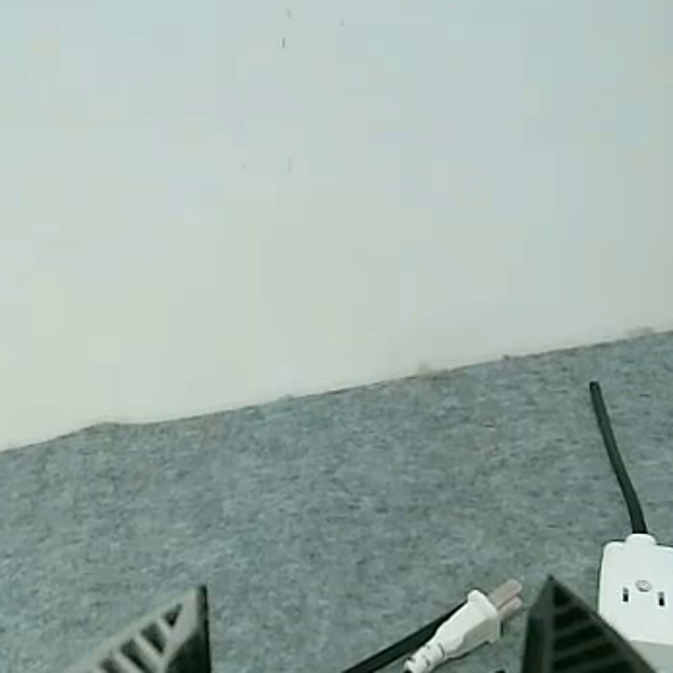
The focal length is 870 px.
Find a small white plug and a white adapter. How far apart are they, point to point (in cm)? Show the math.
Small white plug: pixel (472, 625), depth ≈ 31.9 cm
White adapter: pixel (644, 606), depth ≈ 31.2 cm
Difference in the image plane ≈ 6.0 cm
Depth difference = 31.9 − 31.2 = 0.7 cm
Straight-line distance = √(difference in the image plane² + depth difference²) = √(6.0² + 0.7²) = 6.0 cm
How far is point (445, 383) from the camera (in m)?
0.476
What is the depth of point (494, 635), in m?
0.329
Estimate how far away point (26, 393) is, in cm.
47.4
